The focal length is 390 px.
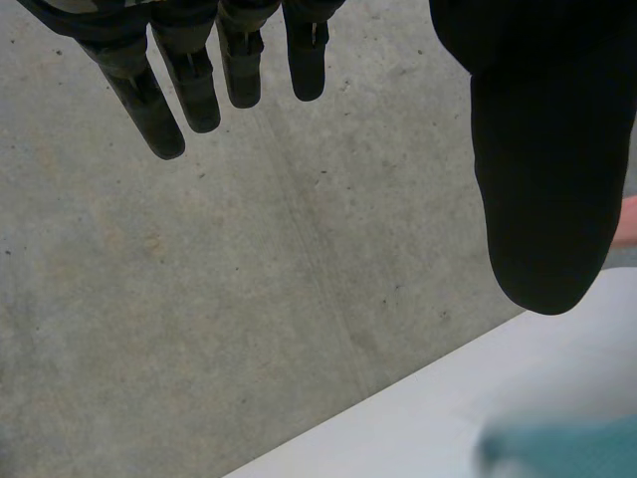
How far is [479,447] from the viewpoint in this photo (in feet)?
1.687

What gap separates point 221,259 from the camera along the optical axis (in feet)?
2.208

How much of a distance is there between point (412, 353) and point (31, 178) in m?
0.725

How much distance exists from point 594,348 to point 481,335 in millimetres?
205

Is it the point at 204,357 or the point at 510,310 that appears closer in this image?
the point at 204,357

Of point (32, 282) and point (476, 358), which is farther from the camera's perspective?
point (476, 358)

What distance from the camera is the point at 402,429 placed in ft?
1.994

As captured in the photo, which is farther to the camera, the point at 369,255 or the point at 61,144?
the point at 369,255

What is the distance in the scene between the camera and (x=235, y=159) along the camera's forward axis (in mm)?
688

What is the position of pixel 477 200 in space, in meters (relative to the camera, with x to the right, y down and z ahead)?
(0.335, -0.088, 0.827)

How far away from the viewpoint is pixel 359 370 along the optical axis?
0.736 meters

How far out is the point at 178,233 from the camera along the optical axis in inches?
25.80

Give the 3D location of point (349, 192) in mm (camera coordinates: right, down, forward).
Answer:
(58, -95, 746)

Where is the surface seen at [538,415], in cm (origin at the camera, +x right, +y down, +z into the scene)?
(30.3, 24.0, 53.5)

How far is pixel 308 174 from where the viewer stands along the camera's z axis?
72.4 cm

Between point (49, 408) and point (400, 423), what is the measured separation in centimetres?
54.5

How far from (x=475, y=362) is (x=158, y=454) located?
57.0cm

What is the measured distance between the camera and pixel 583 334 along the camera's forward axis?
0.690 metres

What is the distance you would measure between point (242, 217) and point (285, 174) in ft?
0.363

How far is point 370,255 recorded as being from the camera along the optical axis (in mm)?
752

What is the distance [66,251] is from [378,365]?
0.574 m
